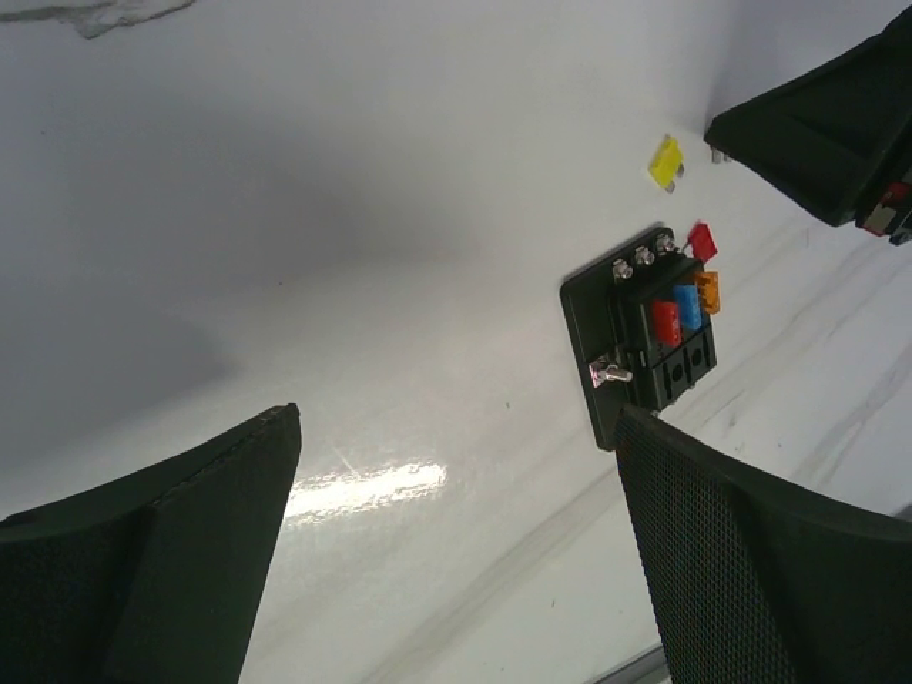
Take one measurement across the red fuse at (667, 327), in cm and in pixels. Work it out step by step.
Real span ≈ 1.8 cm
Opposite edges: (664, 303), (669, 344)
Span in the image = sqrt((669 - 664)^2 + (344 - 303)^2) = 41 px
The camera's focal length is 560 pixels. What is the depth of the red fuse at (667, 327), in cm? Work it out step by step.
Distance from the camera = focal length * real span / span in the image = 560 * 1.8 / 41 = 24.6 cm
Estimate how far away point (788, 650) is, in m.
0.074
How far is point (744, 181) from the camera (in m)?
0.285
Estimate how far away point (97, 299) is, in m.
0.141
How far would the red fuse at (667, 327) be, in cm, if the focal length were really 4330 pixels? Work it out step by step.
Distance from the camera = focal length * real span / span in the image = 4330 * 1.8 / 41 = 190.1 cm
